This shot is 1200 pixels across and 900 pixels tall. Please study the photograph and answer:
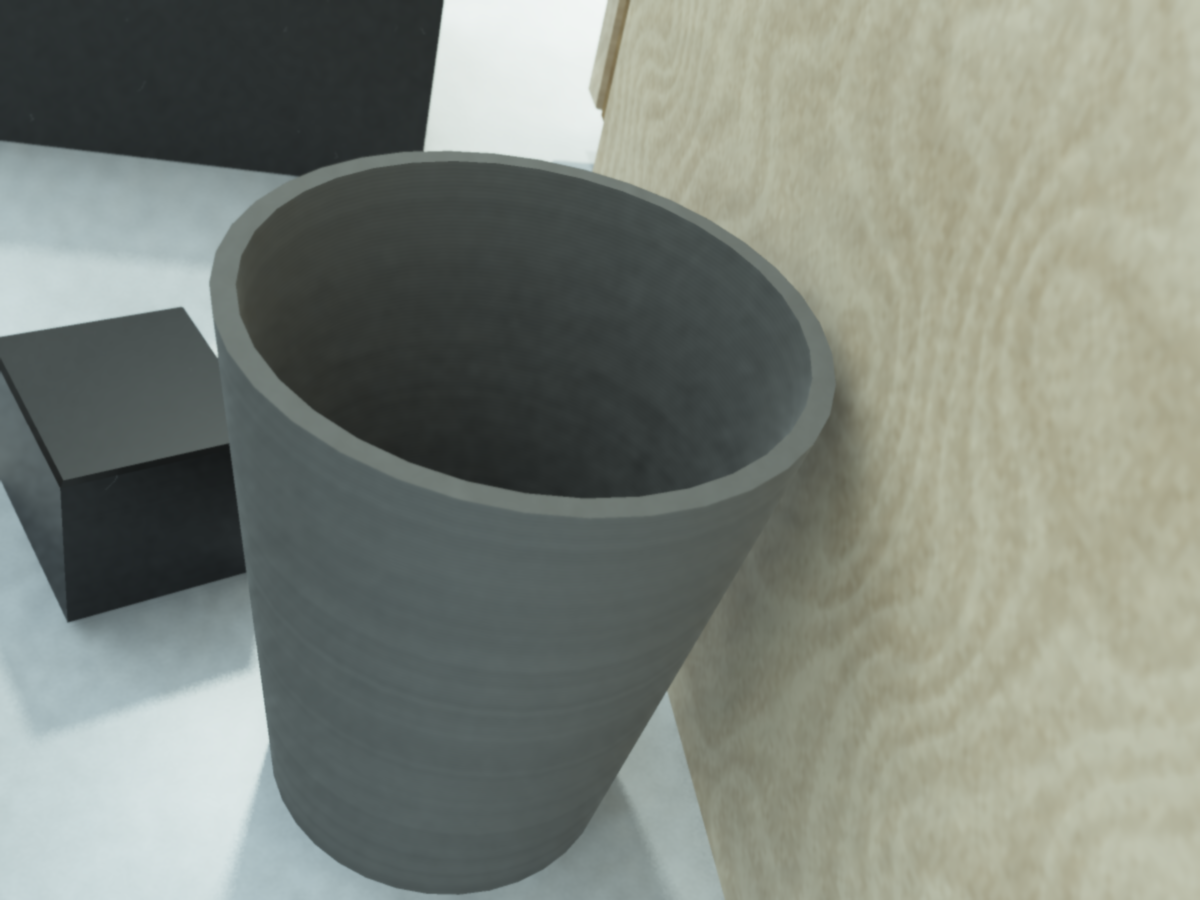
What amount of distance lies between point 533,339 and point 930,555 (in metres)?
0.08

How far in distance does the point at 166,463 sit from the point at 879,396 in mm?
114

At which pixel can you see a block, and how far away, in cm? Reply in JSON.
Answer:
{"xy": [119, 459], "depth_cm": 21.2}

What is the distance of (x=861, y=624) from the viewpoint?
17.0cm

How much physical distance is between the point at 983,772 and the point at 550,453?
0.10 m

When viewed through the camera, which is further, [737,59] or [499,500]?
[737,59]

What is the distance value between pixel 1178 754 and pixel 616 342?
111mm

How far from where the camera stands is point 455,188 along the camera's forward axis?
194mm

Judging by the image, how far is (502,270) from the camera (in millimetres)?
203

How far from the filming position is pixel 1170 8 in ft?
0.39

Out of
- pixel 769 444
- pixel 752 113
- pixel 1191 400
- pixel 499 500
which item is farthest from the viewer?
pixel 752 113

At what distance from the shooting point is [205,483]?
0.22 metres

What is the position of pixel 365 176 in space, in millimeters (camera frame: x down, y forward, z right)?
(-37, 185, -32)

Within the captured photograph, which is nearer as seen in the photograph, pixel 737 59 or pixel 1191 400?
pixel 1191 400

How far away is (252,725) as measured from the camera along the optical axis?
217mm

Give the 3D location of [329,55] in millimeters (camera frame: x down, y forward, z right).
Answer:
(-96, 331, -66)

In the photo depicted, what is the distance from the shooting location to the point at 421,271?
0.20 meters

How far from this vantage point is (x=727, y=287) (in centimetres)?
19.1
